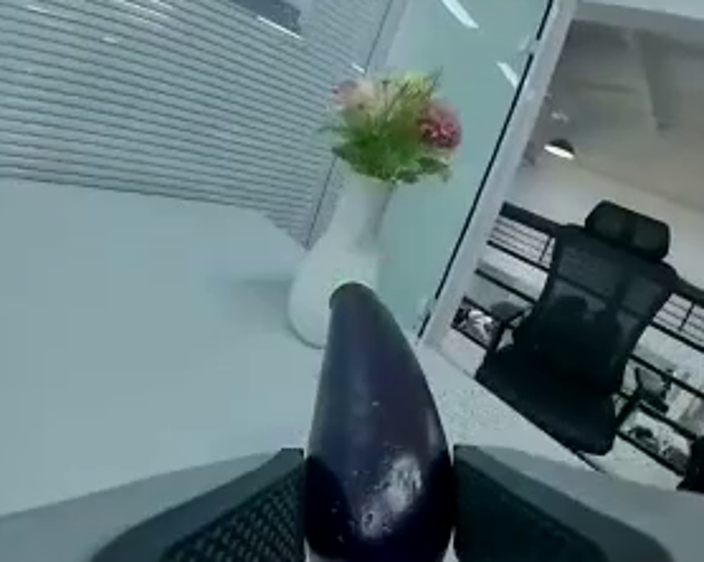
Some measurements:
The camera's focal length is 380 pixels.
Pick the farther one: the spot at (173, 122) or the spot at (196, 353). spot at (173, 122)
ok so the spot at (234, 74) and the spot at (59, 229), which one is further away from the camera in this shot spot at (234, 74)
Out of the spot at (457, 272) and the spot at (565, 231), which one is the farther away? spot at (457, 272)
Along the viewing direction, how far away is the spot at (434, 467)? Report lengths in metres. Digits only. 0.105
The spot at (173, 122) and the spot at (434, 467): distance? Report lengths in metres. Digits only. 0.887
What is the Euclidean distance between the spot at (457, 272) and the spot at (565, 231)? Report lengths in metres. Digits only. 0.583
